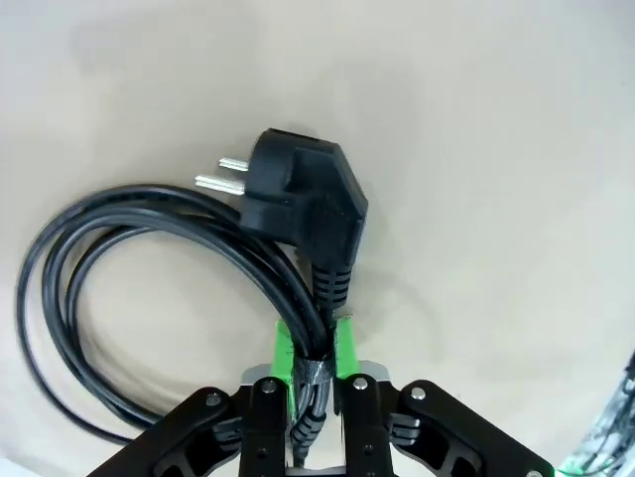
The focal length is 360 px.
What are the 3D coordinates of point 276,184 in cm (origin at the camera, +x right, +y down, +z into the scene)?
(-1.2, -1.8, 10.8)

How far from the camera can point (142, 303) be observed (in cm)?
14.9

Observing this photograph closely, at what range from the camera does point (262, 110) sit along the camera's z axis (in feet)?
0.40

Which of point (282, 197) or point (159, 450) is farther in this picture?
point (282, 197)

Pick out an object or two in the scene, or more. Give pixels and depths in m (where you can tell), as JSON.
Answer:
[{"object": "plug", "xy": [309, 194], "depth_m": 0.109}, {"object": "power cord", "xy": [253, 253]}]

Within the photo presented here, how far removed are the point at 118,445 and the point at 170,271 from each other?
149 mm

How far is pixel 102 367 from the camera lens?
163 millimetres

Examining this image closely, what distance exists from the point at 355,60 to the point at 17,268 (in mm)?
191

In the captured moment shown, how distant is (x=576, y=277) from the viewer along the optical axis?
5.85 inches

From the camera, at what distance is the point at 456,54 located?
0.12 meters

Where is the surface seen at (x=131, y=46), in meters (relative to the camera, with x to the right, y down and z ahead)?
(-0.072, -0.077, 0.111)

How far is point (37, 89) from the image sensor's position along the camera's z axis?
11.3 centimetres

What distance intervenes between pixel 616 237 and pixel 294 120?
17.1 centimetres

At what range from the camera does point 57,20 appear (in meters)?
0.10

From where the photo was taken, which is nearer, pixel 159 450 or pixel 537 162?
pixel 159 450

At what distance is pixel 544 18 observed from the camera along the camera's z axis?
10.7cm

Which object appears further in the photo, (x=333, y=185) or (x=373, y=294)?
(x=373, y=294)

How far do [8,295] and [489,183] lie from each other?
251mm
